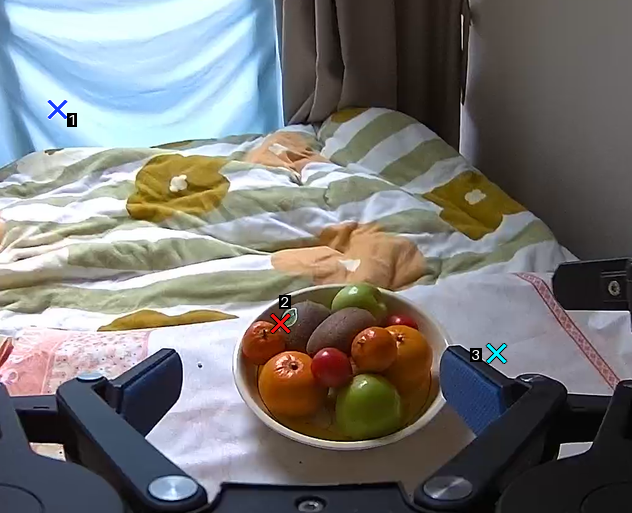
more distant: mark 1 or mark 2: mark 1
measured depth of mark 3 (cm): 44.1
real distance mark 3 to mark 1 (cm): 155.0
